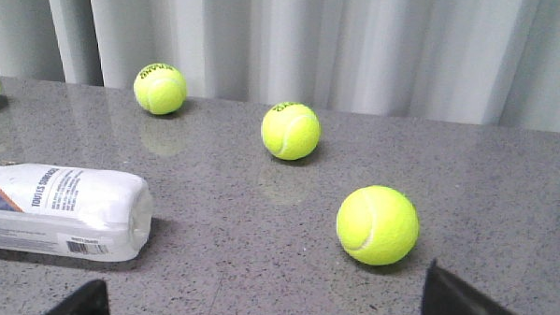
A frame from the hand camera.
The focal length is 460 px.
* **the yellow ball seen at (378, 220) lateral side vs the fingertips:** right
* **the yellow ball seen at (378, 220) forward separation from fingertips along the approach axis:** 24cm
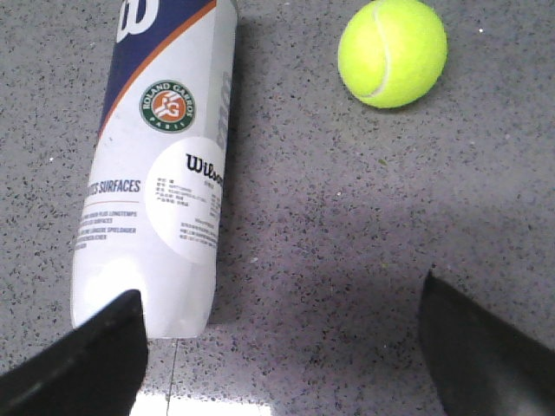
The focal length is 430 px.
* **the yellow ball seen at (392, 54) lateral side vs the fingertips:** right
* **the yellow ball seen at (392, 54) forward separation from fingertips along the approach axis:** 17cm
